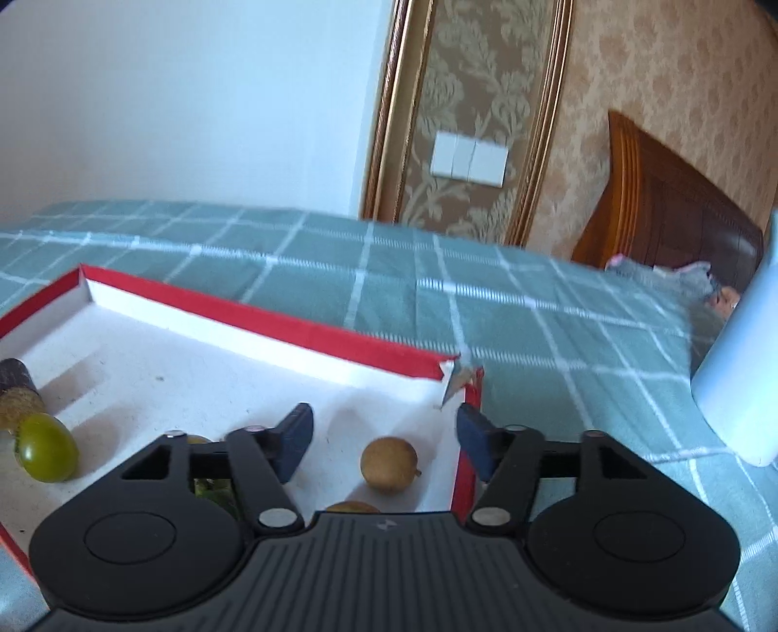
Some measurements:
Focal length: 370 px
Input: The box vs the wooden headboard, which is nearer the lens?
Output: the box
Input: Does a 0.063 m opening suffice to grasp the small brown round fruit across its width? (yes/no)
Output: yes
Input: How far is the wooden headboard at column 671, row 214 from the small brown round fruit at column 389, row 465? Use metres.
Output: ~1.185 m
